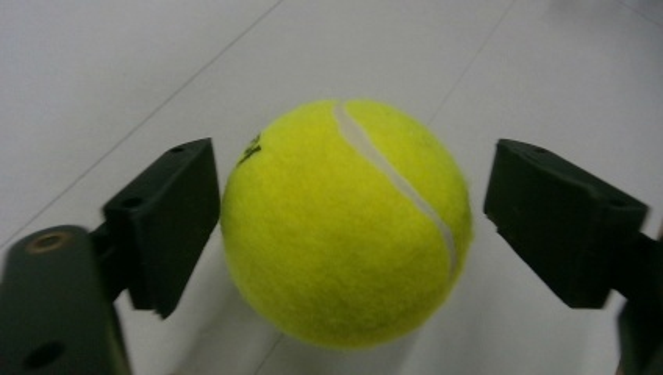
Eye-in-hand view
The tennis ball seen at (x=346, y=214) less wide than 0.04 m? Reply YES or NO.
NO
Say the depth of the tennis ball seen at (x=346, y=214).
0.065 m
